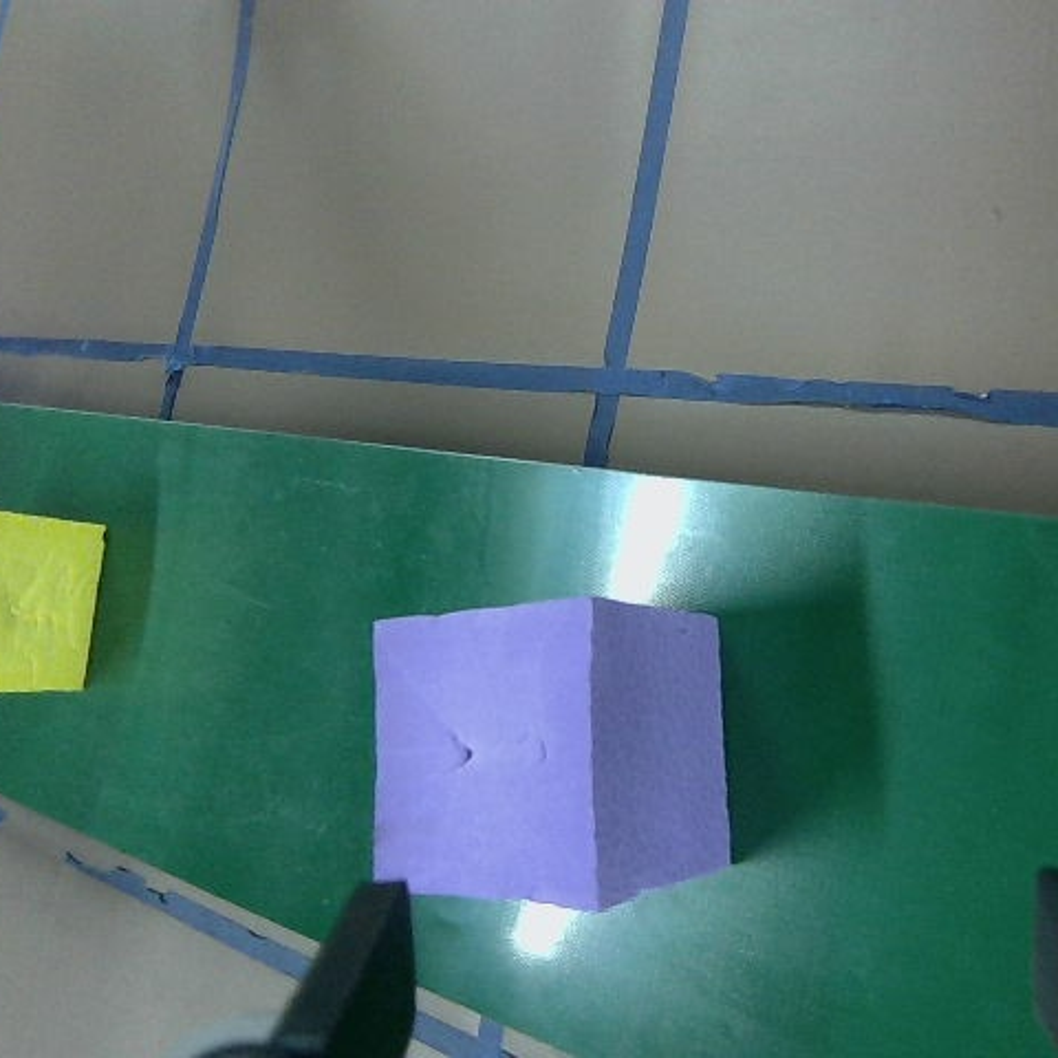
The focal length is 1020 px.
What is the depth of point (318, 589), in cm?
31.2
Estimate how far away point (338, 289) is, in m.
0.44
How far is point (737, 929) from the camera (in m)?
0.24
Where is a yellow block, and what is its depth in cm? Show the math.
Position in the image: (12, 574)
Opposite edges: (17, 514), (17, 691)
Size in the image = 691 - 514 = 177 px
Actual size ≈ 6.1 cm
Distance from the camera = focal length × actual size / size in the image = 1020 × 6.1 / 177 = 35.2 cm
